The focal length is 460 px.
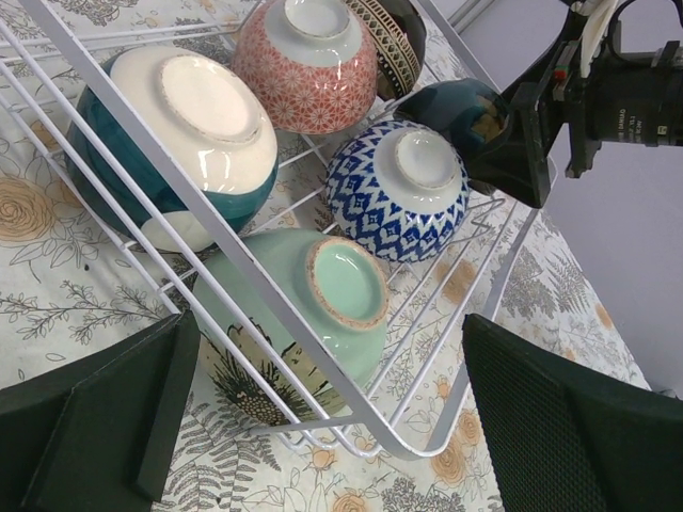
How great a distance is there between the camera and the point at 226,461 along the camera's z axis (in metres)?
0.241

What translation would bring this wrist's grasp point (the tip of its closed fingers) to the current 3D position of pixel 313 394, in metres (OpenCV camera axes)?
(-0.009, 0.047, 0.074)

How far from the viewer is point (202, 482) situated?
0.228 metres

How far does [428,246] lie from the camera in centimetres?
34.1

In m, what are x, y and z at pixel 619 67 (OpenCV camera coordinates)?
(0.179, -0.121, 0.297)

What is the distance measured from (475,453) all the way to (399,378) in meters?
0.092

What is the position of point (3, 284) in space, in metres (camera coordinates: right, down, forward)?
(-0.161, 0.013, 0.213)

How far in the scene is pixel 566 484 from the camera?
3.24 inches

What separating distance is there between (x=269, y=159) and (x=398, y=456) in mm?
163

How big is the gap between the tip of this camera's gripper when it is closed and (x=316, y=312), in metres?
0.065

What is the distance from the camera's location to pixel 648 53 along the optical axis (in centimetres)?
29.5

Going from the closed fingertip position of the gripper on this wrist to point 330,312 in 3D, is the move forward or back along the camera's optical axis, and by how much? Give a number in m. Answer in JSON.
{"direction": "forward", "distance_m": 0.066}

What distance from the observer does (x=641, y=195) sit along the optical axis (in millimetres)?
719

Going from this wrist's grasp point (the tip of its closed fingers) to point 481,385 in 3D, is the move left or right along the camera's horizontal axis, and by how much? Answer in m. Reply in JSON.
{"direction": "right", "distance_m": 0.044}

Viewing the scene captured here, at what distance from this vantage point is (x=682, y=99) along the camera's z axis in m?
0.277

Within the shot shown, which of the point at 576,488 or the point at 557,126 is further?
the point at 557,126

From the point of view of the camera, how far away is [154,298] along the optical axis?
0.258m

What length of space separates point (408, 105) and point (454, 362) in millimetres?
234

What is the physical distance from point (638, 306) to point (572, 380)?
789 mm

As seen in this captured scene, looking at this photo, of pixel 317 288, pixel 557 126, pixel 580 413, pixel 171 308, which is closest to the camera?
pixel 580 413

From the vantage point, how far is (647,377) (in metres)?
0.749

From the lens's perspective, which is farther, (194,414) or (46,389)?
(194,414)

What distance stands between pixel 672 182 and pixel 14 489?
0.842 meters

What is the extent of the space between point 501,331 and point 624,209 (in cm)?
74.7

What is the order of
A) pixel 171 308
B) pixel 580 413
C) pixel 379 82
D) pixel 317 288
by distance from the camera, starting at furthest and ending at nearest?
pixel 379 82 > pixel 171 308 > pixel 317 288 > pixel 580 413

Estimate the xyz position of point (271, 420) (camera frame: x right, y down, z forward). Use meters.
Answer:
(-0.036, 0.084, 0.233)

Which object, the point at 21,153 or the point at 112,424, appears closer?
the point at 112,424
